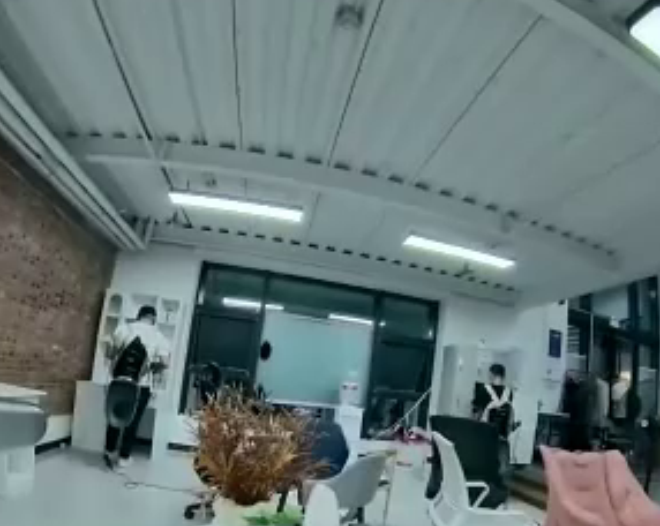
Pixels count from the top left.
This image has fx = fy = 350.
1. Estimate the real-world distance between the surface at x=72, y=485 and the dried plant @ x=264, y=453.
2.76 metres
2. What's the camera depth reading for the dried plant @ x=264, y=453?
0.45 metres
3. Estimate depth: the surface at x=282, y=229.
4.25 metres
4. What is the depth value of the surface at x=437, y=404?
4.17 metres
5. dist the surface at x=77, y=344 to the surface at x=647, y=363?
7.81 metres
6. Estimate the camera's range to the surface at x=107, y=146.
2.72 metres
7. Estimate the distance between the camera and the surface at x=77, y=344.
3.33 metres
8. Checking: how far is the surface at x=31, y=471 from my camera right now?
1.73 metres
